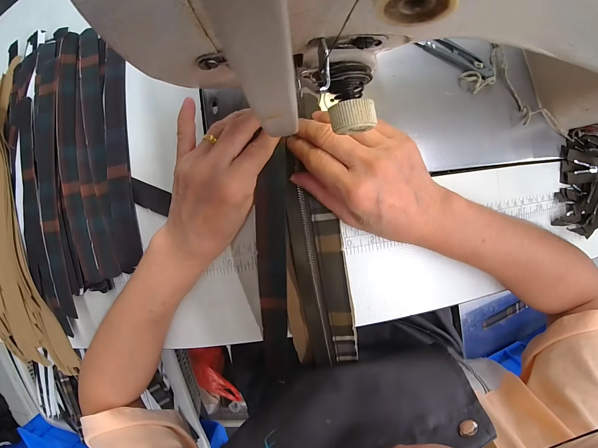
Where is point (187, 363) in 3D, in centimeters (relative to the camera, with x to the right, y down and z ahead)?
(-20.2, 25.0, 49.5)

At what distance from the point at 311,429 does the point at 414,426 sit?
0.266 feet

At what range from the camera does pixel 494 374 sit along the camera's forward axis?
0.253 m

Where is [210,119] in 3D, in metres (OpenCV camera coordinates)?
(-0.075, -0.088, 0.246)

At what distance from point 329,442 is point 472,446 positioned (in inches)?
4.25

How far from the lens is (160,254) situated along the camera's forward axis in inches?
8.53

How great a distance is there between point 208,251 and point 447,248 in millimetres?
180

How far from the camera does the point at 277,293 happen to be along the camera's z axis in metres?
0.243

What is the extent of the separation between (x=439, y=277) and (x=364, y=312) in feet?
0.247

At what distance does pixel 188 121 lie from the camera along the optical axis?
0.205 m

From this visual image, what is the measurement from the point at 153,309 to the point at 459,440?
0.828 feet

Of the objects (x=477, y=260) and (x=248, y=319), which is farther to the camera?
(x=248, y=319)

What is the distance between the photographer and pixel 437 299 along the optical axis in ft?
0.847

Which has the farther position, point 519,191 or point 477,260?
point 519,191

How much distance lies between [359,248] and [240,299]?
0.359 feet

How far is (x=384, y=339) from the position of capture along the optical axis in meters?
0.390

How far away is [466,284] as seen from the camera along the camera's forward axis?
25.7 cm

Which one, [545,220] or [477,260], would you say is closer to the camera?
[477,260]

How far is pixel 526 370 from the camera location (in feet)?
0.733

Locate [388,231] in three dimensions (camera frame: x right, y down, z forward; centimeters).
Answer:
(6.4, 0.5, 21.7)

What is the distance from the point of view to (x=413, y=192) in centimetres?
20.4
